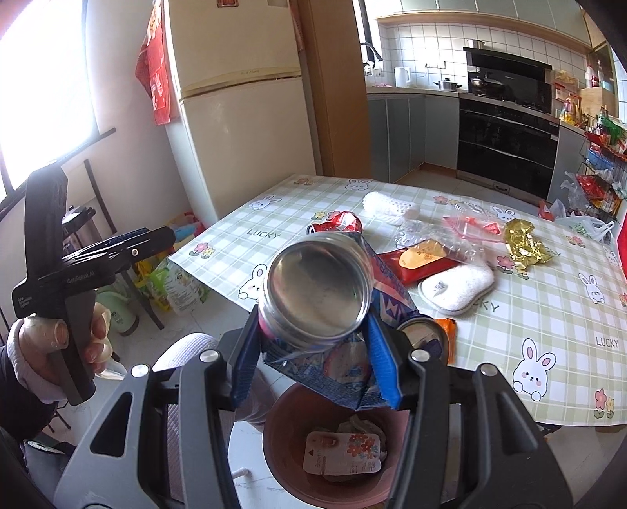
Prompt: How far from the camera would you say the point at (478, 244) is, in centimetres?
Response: Close to 36.6 centimetres.

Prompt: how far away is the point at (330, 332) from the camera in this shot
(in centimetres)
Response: It's 9.6 centimetres away.

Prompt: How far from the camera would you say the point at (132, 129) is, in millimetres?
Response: 869 millimetres from the camera.

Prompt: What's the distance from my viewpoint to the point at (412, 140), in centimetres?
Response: 168.4 centimetres from the camera.

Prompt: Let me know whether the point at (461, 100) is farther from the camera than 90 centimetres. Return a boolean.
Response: True

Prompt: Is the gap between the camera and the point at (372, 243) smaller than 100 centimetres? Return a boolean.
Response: True

